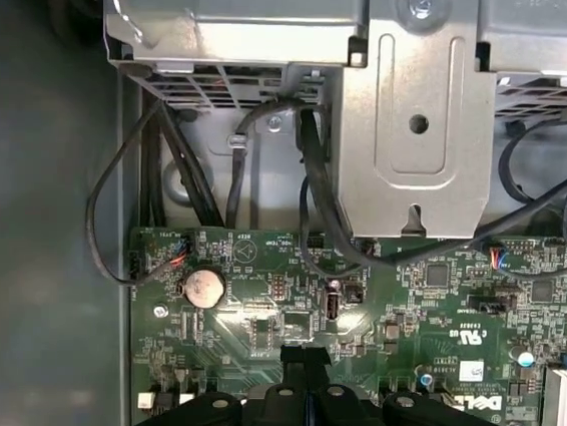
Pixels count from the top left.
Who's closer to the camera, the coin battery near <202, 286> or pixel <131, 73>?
pixel <131, 73>
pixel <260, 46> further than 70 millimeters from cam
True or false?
True
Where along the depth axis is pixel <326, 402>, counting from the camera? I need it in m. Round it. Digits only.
0.11
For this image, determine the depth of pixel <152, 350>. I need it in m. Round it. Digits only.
0.21
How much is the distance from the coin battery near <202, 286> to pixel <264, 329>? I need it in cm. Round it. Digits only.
4
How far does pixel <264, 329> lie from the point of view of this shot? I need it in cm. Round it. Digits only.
21
